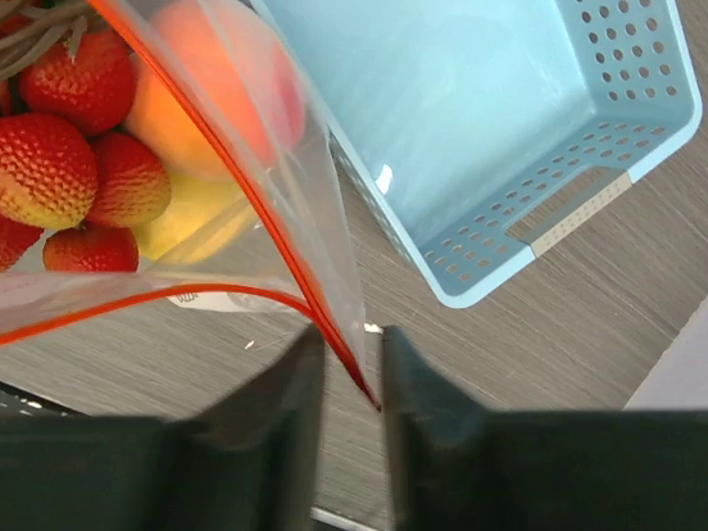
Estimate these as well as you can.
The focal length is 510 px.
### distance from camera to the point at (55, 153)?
Around 156 mm.

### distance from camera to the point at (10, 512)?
Around 30 mm.

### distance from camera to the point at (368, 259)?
Around 368 mm.

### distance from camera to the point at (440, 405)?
Around 84 mm.

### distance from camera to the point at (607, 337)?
Around 455 mm.

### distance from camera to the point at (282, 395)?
Around 89 mm.

